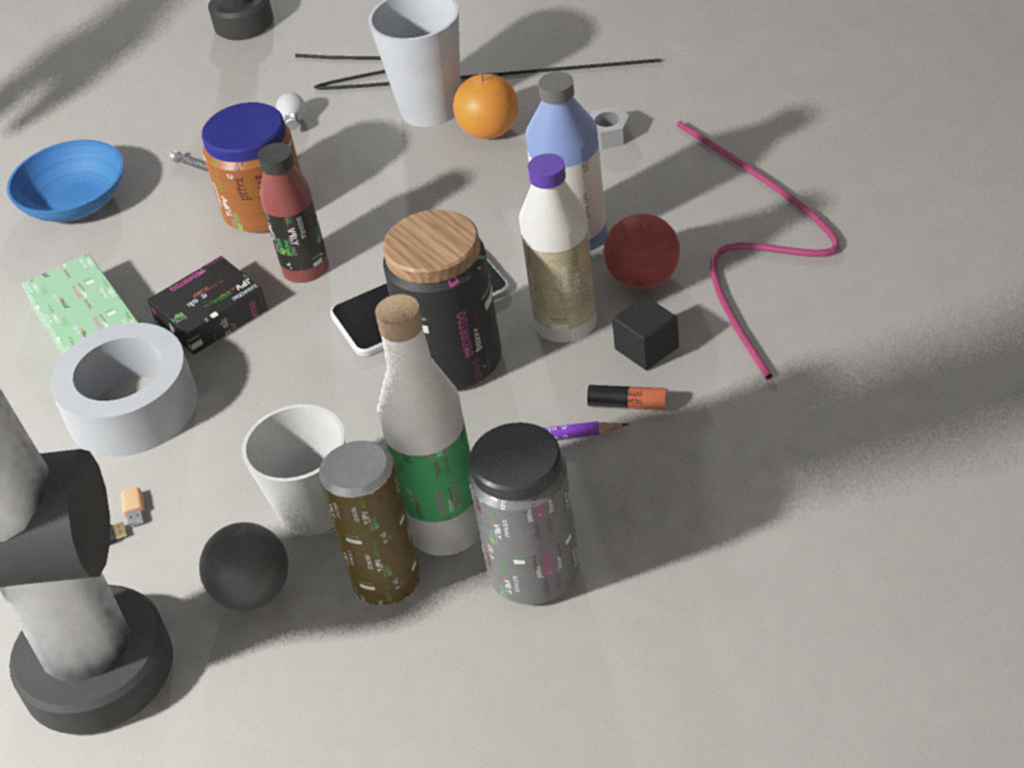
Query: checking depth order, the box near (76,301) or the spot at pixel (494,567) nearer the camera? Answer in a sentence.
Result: I'd say the spot at pixel (494,567).
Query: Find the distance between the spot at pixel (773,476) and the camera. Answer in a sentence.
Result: It's about 1.24 m away.
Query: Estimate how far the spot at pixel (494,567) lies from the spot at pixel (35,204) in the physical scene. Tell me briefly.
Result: ~0.71 m
